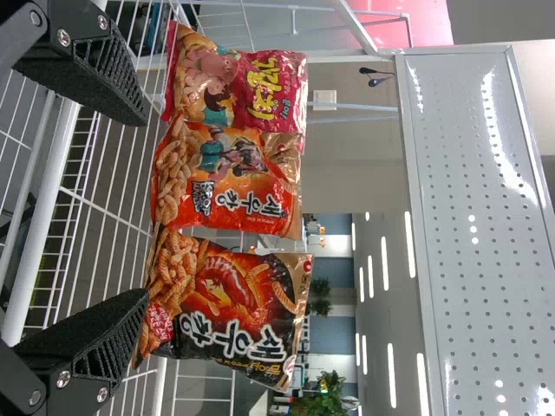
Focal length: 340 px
Which is nearest the camera out of point x=256, y=273 and point x=301, y=104? Format: JSON
Answer: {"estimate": "point x=256, y=273"}
Range to the pale panel @ x=478, y=225 in mm? Format: JSON
Answer: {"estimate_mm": 469}
Quick one: depth of point x=515, y=146 in mm? Format: JSON
Answer: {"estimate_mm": 503}
